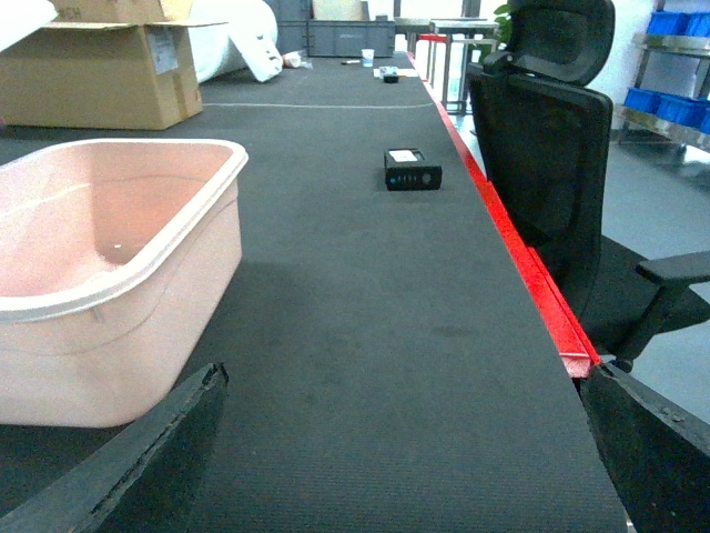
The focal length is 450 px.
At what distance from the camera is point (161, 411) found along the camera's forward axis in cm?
8.3

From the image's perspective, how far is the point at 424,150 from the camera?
1006 millimetres

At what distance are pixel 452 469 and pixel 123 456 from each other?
296 mm

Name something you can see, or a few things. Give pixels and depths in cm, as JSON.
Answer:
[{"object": "black office chair", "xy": [555, 146], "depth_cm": 87.2}]

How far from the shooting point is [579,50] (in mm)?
815

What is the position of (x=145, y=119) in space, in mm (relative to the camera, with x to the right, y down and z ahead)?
(-561, -407, 1143)

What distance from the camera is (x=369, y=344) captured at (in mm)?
437

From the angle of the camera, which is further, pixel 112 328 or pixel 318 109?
pixel 318 109

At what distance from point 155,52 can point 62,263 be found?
0.829m

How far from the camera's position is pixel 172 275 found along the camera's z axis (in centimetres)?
34.0

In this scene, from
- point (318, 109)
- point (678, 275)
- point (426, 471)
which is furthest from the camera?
point (318, 109)

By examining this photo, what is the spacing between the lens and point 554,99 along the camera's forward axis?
2.648 feet

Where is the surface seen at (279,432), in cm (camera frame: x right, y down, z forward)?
(-6.6, 12.3, 35.0)

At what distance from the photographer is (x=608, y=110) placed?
74.4 centimetres

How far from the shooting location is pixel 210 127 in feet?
3.929

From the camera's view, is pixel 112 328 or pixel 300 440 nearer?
pixel 112 328

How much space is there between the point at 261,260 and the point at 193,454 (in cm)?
50.6

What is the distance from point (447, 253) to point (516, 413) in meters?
0.275
